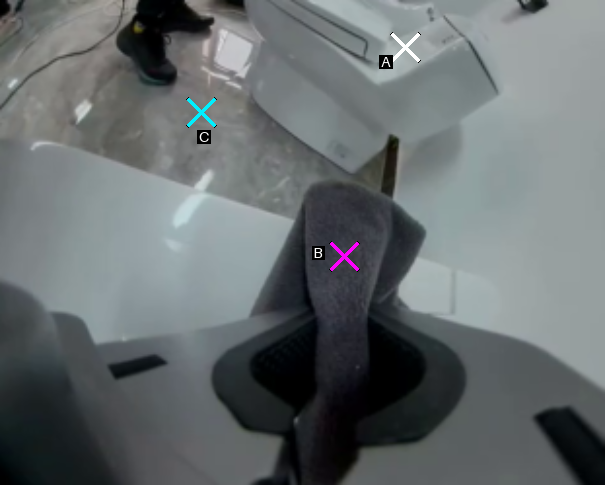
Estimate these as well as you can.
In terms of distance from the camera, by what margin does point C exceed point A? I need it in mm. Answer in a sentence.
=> The depth gap between point A and the farther point C is 211 mm.
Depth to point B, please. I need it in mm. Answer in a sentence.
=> The distance from the camera to point B is 95 mm.
